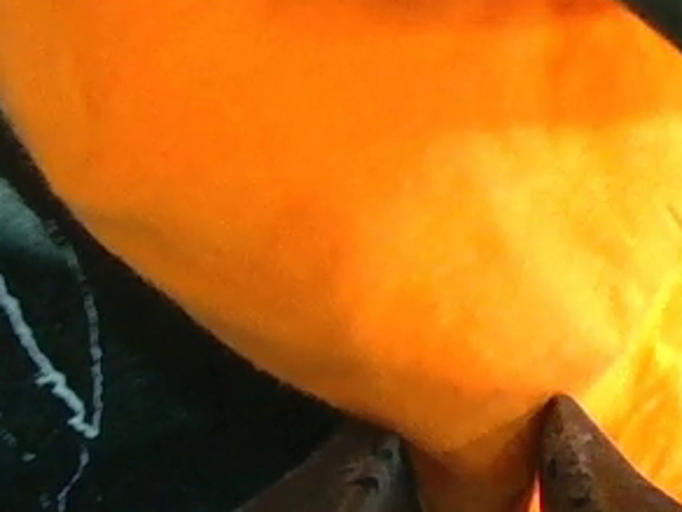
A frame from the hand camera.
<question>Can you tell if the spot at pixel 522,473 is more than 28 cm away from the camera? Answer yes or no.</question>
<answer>No.</answer>
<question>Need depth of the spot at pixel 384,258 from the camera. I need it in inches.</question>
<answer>4.7</answer>
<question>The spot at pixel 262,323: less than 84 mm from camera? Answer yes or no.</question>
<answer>No.</answer>
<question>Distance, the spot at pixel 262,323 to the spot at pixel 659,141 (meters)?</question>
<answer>0.062</answer>
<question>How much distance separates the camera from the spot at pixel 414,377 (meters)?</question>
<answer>0.126</answer>
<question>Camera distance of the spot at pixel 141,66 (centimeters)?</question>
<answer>10.4</answer>
